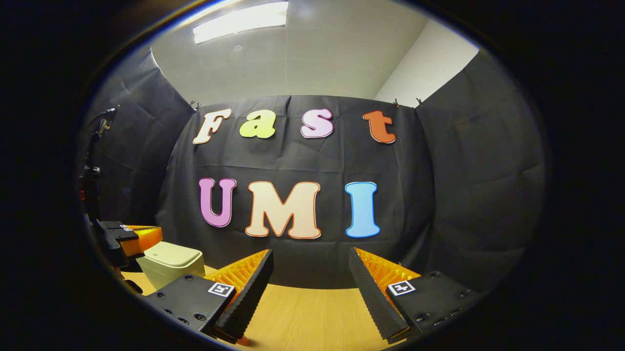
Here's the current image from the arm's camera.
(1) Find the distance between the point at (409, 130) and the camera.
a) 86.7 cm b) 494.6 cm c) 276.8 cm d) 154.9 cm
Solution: a) 86.7 cm
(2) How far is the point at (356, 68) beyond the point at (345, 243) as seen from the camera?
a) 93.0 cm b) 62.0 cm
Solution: a) 93.0 cm
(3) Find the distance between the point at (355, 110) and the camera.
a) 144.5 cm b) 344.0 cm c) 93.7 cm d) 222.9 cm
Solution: c) 93.7 cm
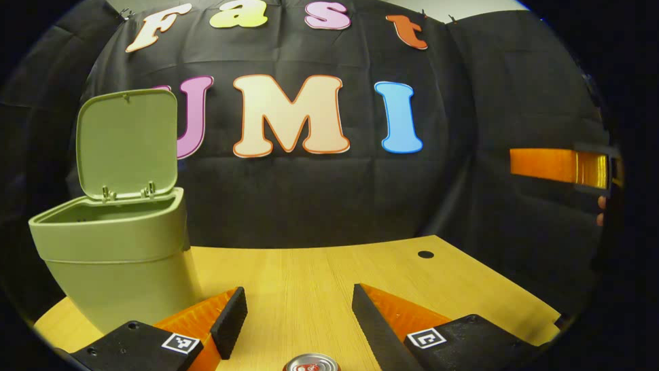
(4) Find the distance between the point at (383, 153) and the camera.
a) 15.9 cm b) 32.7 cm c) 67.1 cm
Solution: c) 67.1 cm
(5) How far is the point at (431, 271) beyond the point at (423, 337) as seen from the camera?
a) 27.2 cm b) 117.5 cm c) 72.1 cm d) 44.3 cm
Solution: d) 44.3 cm
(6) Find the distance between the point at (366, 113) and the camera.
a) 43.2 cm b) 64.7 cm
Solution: b) 64.7 cm
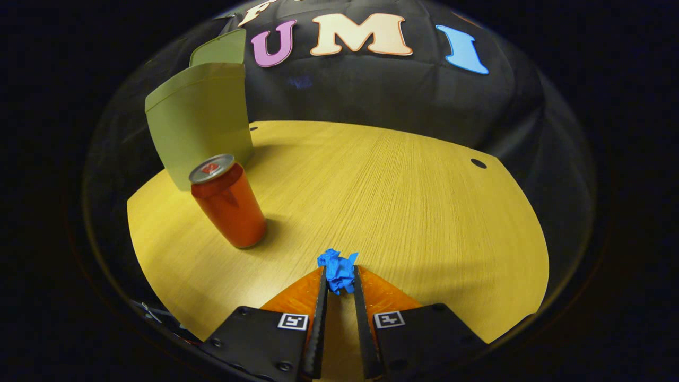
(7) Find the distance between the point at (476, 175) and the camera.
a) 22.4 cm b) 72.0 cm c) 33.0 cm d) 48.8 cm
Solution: c) 33.0 cm
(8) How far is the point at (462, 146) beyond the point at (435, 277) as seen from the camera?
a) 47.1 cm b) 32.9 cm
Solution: b) 32.9 cm
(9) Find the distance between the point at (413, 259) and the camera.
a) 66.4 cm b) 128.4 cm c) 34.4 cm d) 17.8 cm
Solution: d) 17.8 cm
